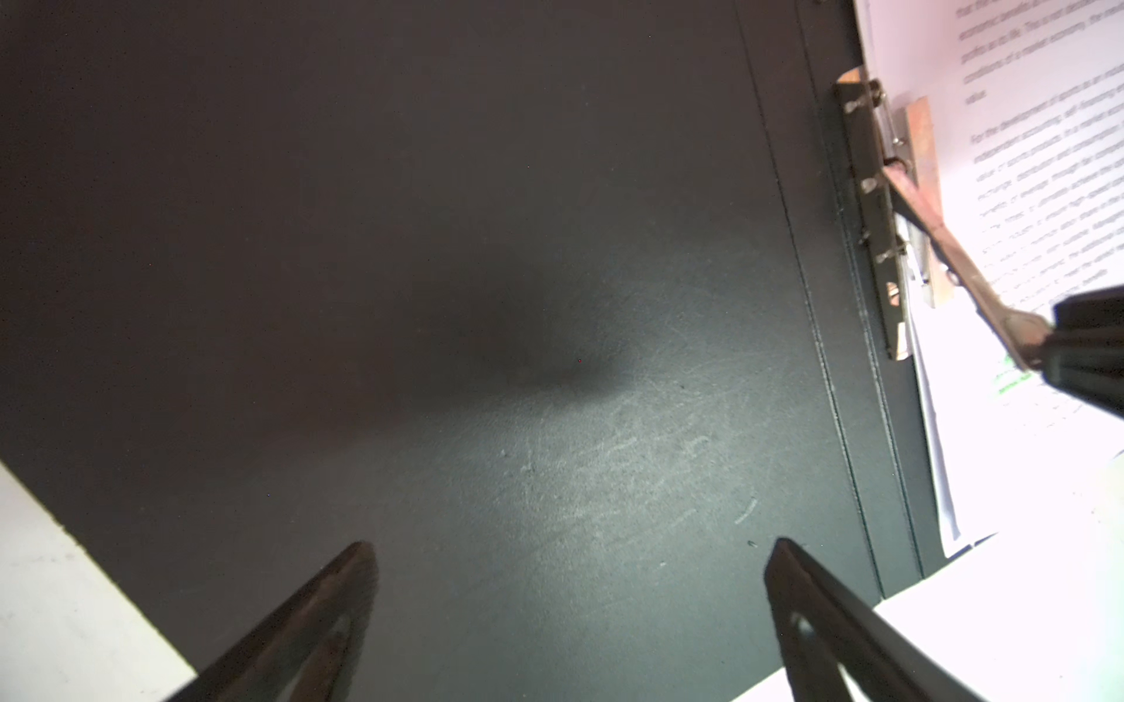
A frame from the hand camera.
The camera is 12.3 centimetres above the table.
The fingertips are 4.4 centimetres off the table.
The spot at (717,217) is 0.0 centimetres above the table.
